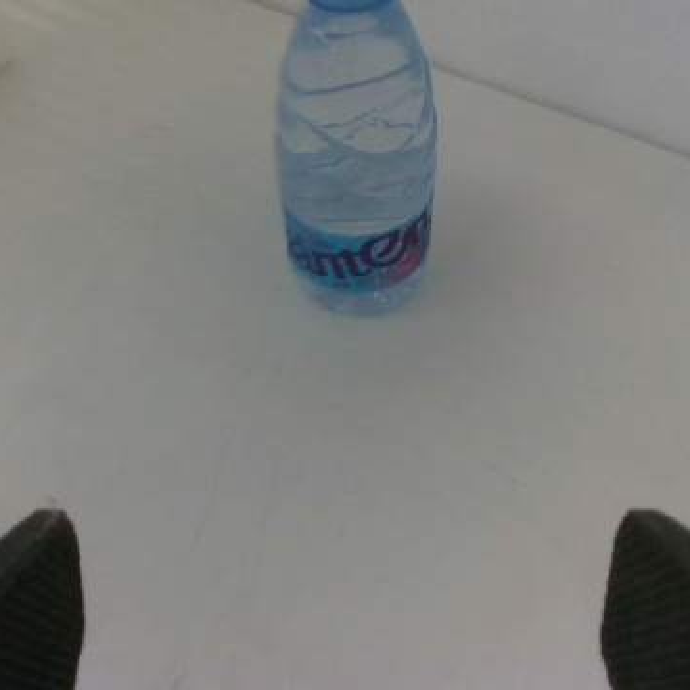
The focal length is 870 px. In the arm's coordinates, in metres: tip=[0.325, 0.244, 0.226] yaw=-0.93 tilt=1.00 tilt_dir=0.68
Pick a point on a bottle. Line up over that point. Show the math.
Bottle: pixel (355, 104)
Where the gripper would land: below the picture
Gap right in the picture ≈ 0.009 m
Gap up in the picture ≈ 0.213 m
Picture right, in the arm's axes = (cos(yaw), sin(yaw)) = (cos(-0.93), sin(-0.93)) = (0.598, -0.802)
Picture up, in the arm's axes = (-sin(yaw), cos(yaw)) = (0.802, 0.598)
Move = gap right × picture right + gap up × picture up = 0.009 × (0.598, -0.802) + 0.213 × (0.802, 0.598) = (0.176, 0.120) m
New position = tip + move = (0.325, 0.244) + (0.176, 0.120) = (0.501, 0.364) m
Length of the move = √(0.176² + 0.120²) = 0.213 m
Lined up before moving (within 0.02 m)? 0.213 ≥ 0.02, so no
